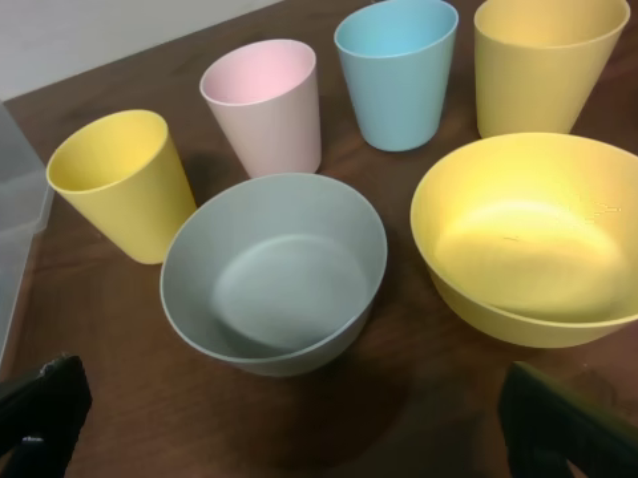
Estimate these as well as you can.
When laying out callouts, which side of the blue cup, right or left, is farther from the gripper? right
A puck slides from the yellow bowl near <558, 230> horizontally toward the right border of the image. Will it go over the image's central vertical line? no
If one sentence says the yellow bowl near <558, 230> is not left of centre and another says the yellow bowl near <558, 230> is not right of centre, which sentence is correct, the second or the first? the first
